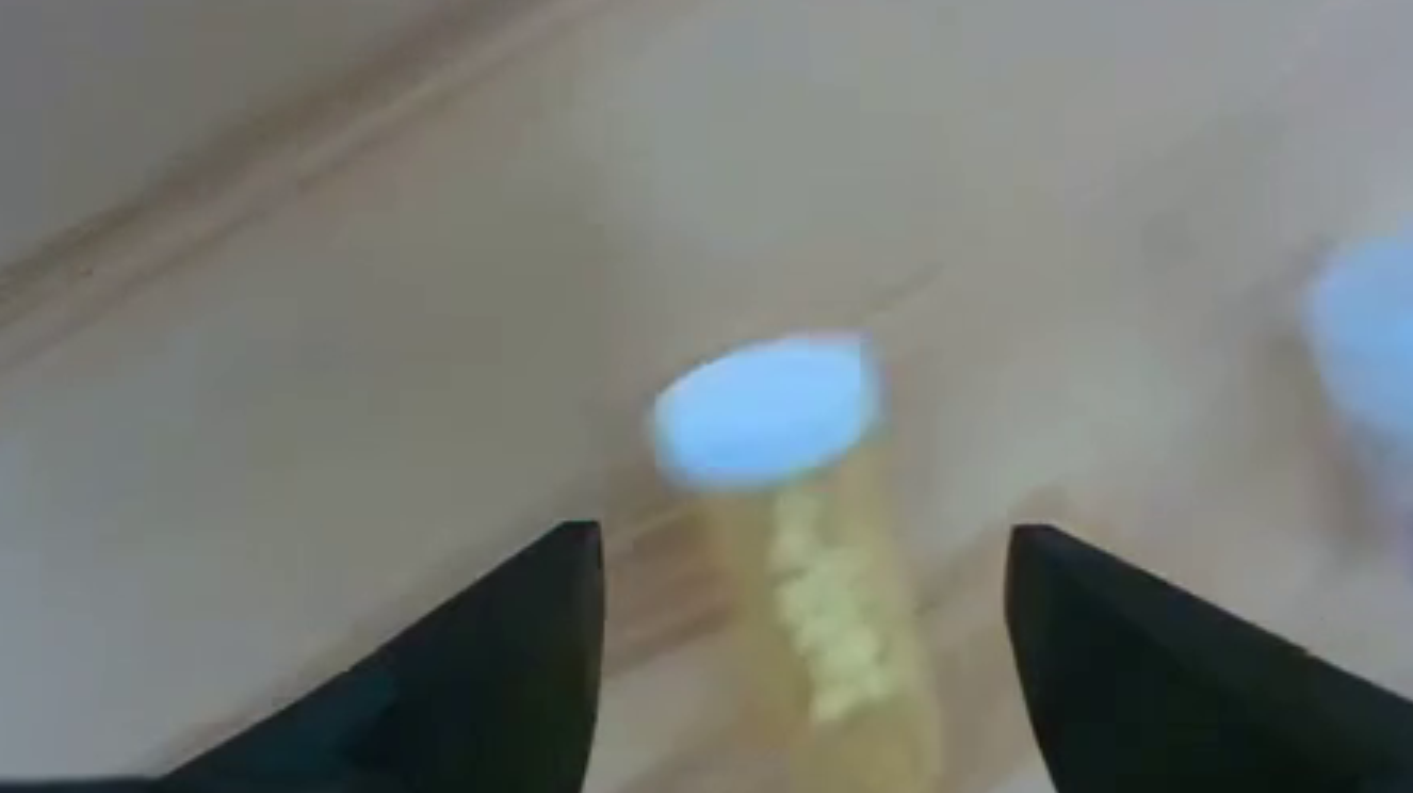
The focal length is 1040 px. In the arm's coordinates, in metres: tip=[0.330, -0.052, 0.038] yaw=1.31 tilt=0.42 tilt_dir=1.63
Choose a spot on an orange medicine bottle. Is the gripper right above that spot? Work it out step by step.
Orange medicine bottle: at (765, 420)
Spot straight below the gripper: (707, 487)
Gap right in the image ≈ 0.007 m
Gap up in the image ≈ 0.008 m
Image right, in the arm's axes = (cos(yaw), sin(yaw)) = (cos(1.31), sin(1.31)) = (0.258, 0.966)
Image up, in the arm's axes = (-sin(yaw), cos(yaw)) = (-0.966, 0.258)
Move = gap right · image right + gap up · image up = 0.007 · (0.258, 0.966) + 0.008 · (-0.966, 0.258) = (-0.006, 0.009) m
New position = tip + move = (0.330, -0.052) + (-0.006, 0.009) = (0.324, -0.043) m
Length of the move = √((-0.006)² + 0.009²) = 0.011 m
Lined up (within 0.02 m)? 0.011 < 0.02, so yes
